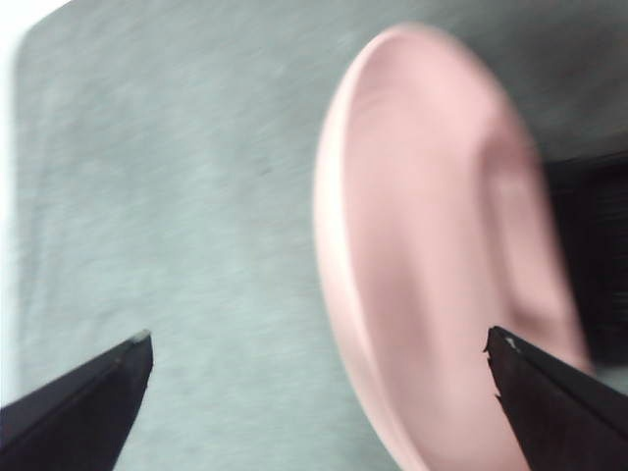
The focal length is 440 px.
What's the straight distance from point <517, 171> over to the pink plate at <432, 275>? No need to be exact. Reply in plain English. Answer: About 9 cm, straight-line.
What's the straight distance from point <23, 221> over to point <177, 86>? No need to be exact. Reply in plain English. Answer: About 27 cm, straight-line.
What's the straight distance from point <211, 423> over to point <451, 113>? No need to be exact. Reply in plain English. Answer: About 30 cm, straight-line.
What's the straight distance from point <152, 213> over to point <468, 292>? No need to be exact. Reply in plain English. Answer: About 32 cm, straight-line.
Check whether the pink plate at <432, 275> lies at a greater depth than point <517, 171>. Reply YES or NO. Answer: NO.
In terms of distance to the camera, which is greater: point <211, 423> or point <177, 86>? Reply in plain English. Answer: Farther: point <177, 86>
